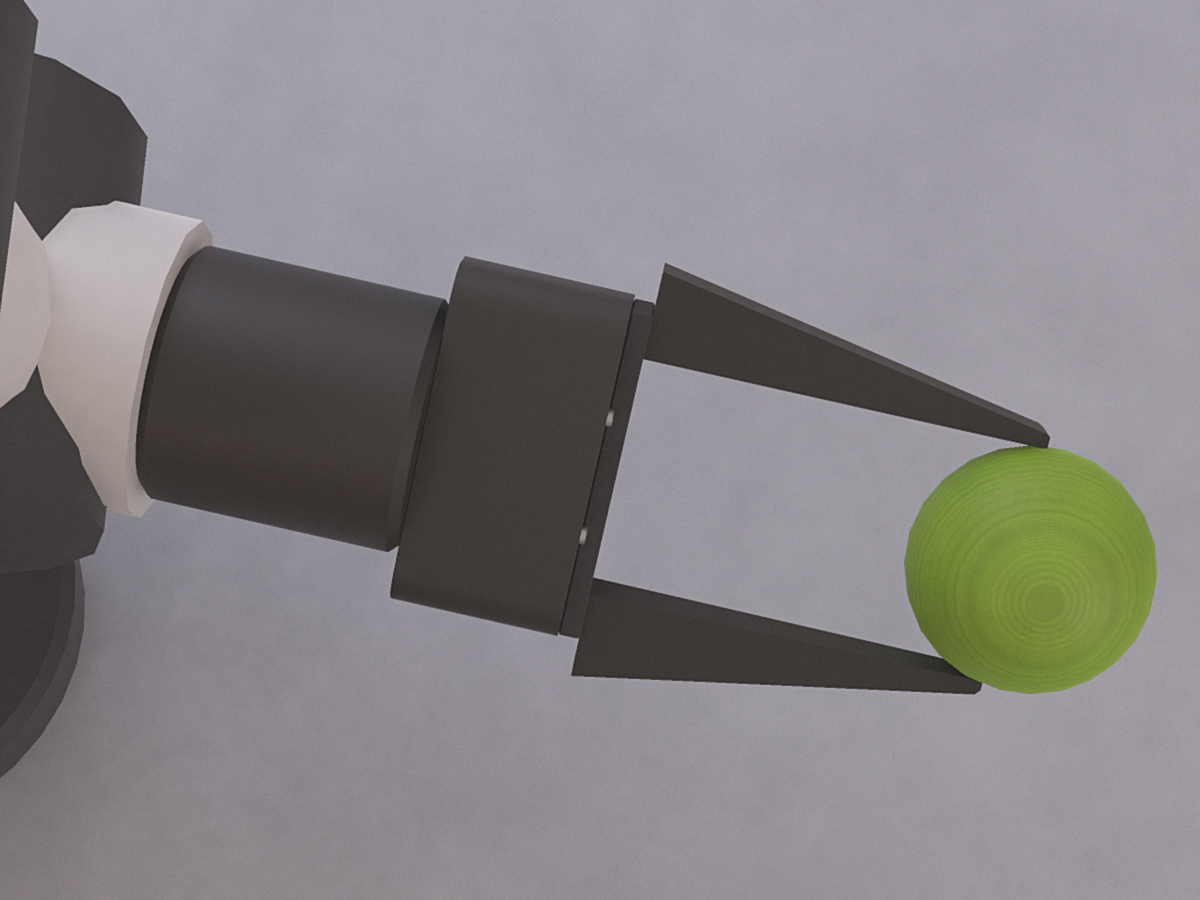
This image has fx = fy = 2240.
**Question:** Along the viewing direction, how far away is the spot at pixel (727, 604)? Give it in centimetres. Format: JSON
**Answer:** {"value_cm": 76.0}

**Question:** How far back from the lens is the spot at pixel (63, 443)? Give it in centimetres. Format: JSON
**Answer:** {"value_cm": 58.4}

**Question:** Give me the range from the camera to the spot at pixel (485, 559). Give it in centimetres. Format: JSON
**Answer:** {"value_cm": 61.3}

